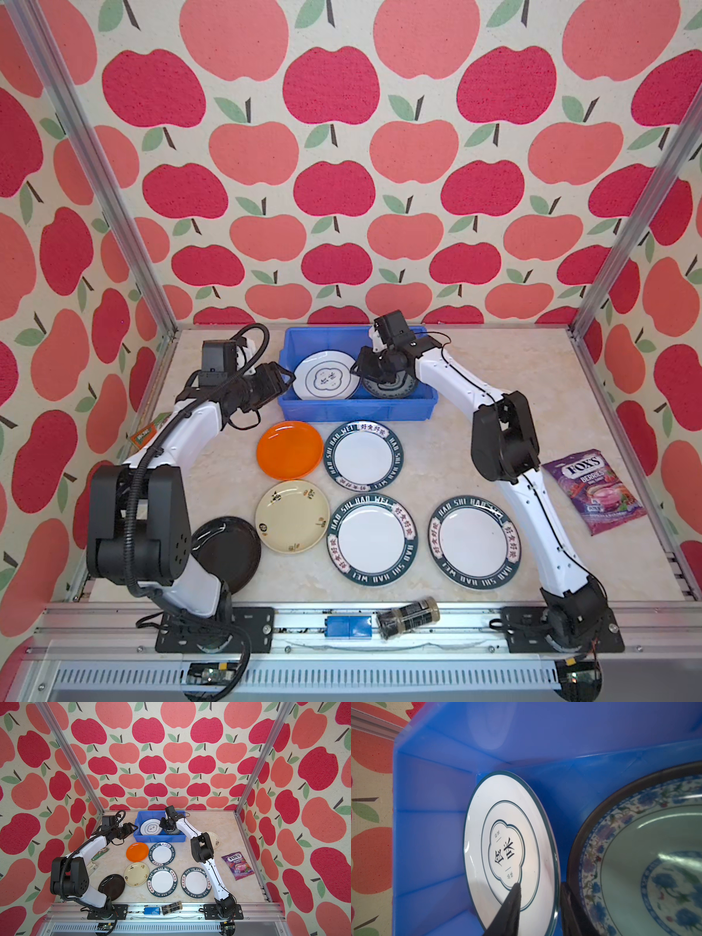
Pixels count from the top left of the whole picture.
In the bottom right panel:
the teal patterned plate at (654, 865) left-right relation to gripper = right
